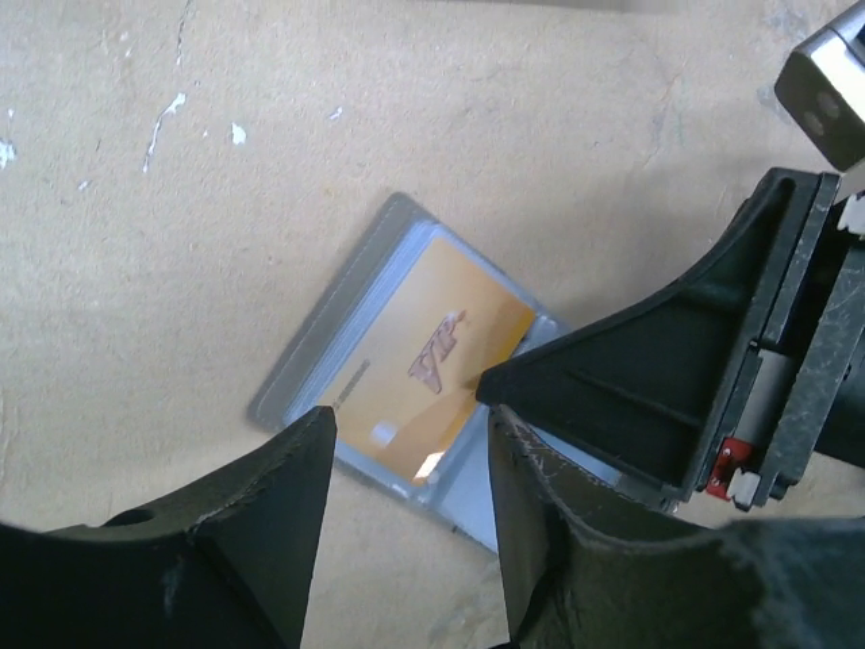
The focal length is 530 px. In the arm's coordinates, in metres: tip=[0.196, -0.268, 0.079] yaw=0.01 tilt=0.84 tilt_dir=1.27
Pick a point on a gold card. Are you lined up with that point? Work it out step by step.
Gold card: at (400, 395)
Spot straight below the gripper: (369, 387)
Gap right in the image ≈ 0.012 m
Gap up in the image ≈ -0.003 m
Image right, in the arm's axes = (cos(yaw), sin(yaw)) = (cos(0.01), sin(0.01)) = (1.000, 0.010)
Image up, in the arm's axes = (-sin(yaw), cos(yaw)) = (-0.010, 1.000)
Move = gap right * image right + gap up * image up = 0.012 * (1.000, 0.010) + (-0.003) * (-0.010, 1.000) = (0.012, -0.003) m
New position = tip + move = (0.196, -0.268) + (0.012, -0.003) = (0.208, -0.271) m
Length of the move = sqrt(0.012^2 + (-0.003)^2) = 0.012 m
Lined up (within 0.02 m)? 0.012 < 0.02, so yes
